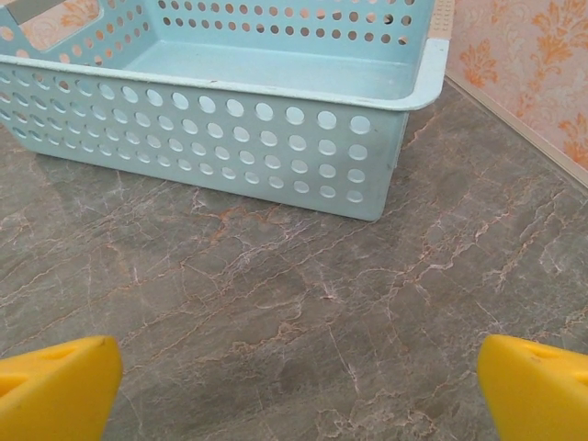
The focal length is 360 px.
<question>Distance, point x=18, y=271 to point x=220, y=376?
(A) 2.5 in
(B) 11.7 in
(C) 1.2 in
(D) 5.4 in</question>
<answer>(D) 5.4 in</answer>
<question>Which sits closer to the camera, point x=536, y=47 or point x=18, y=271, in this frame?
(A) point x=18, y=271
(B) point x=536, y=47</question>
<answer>(A) point x=18, y=271</answer>
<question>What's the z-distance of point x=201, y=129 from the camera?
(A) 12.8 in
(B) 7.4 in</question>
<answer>(B) 7.4 in</answer>
